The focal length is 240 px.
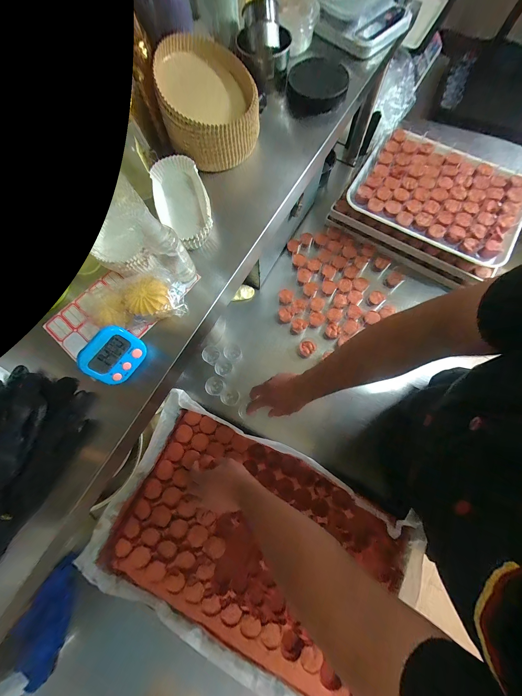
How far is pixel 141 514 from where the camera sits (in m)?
0.548

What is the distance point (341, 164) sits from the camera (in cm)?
82.4

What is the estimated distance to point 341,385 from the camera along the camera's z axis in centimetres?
46.7

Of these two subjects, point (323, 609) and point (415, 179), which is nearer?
point (323, 609)

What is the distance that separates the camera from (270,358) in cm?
67.1

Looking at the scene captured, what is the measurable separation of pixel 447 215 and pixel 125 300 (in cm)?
75.9

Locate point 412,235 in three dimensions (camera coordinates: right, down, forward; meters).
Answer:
(0.387, -0.288, 0.626)

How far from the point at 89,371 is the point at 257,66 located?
59.8 cm

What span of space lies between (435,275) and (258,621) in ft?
2.997

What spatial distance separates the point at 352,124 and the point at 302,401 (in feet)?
2.772

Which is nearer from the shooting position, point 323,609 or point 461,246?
point 323,609

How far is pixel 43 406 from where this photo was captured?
0.320 m

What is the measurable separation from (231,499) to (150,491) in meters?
0.212

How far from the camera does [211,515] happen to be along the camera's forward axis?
0.545 meters

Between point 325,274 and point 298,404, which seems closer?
point 298,404

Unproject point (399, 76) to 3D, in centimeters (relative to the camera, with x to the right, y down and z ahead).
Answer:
(42.3, -82.8, 74.6)

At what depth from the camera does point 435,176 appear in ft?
2.099

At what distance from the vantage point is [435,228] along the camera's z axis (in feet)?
1.984

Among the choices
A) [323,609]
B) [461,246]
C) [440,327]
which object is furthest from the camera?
[461,246]

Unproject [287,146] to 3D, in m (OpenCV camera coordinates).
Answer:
(0.061, -0.462, 0.560)

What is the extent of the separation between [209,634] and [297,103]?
1.057 metres

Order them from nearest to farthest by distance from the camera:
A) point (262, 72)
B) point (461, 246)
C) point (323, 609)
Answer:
point (323, 609)
point (262, 72)
point (461, 246)

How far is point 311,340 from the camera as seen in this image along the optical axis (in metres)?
0.653
